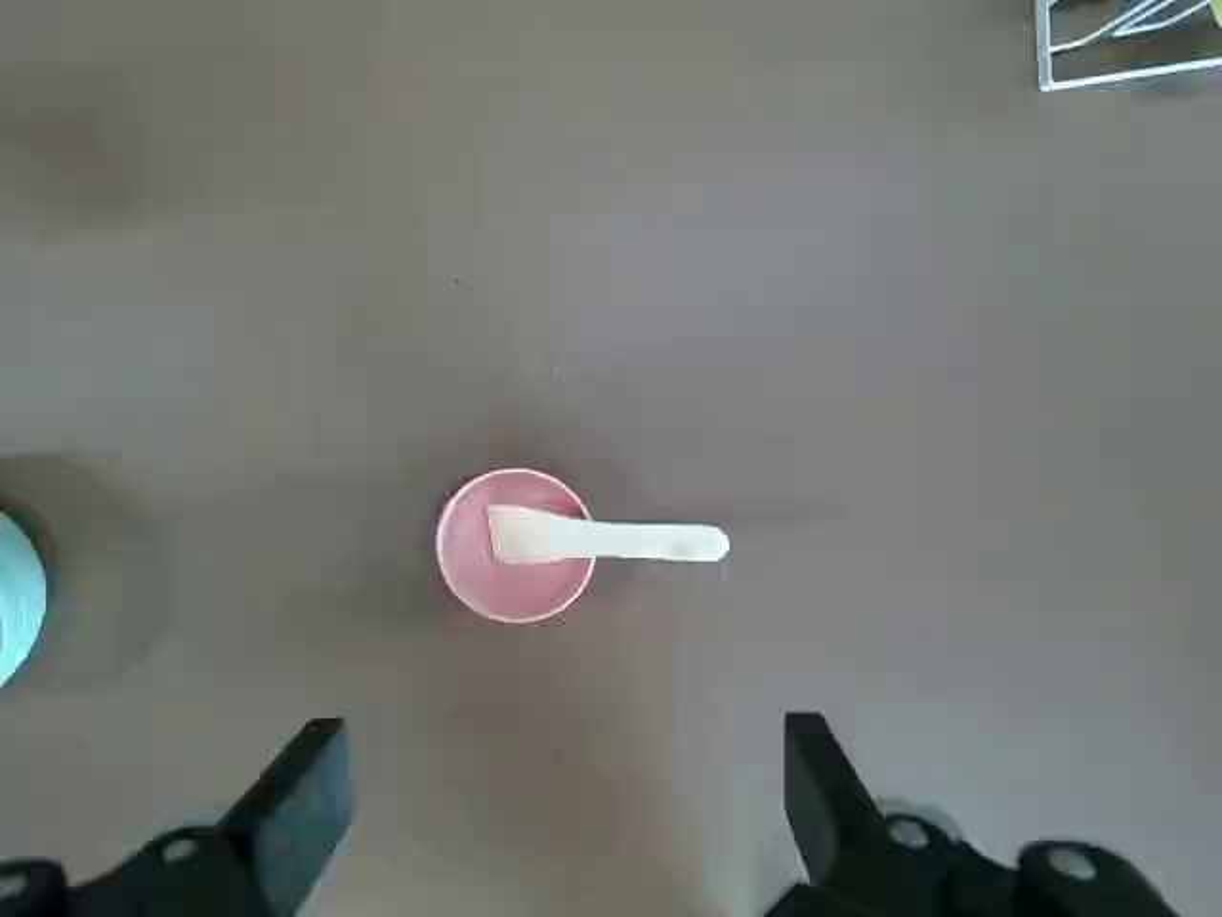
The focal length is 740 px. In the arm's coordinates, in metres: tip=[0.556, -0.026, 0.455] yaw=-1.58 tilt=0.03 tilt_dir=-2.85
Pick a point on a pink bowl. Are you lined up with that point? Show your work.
Pink bowl: at (501, 593)
Going straight down, the gripper lands at: (600, 449)
Error right in the image ≈ -0.078 m
Error up in the image ≈ -0.108 m
Image right, in the arm's axes = (cos(yaw), sin(yaw)) = (cos(-1.58), sin(-1.58)) = (-0.009, -1.000)
Image up, in the arm's axes = (-sin(yaw), cos(yaw)) = (1.000, -0.009)
Move = error right × image right + error up × image up = -0.078 × (-0.009, -1.000) + (-0.108) × (1.000, -0.009) = (-0.107, 0.079) m
Goal = tip + move = (0.556, -0.026) + (-0.107, 0.079) = (0.449, 0.053) m
Distance to move = √((-0.107)² + 0.079²) = 0.133 m
Lined up (within 0.02 m)? 0.133 ≥ 0.02, so no
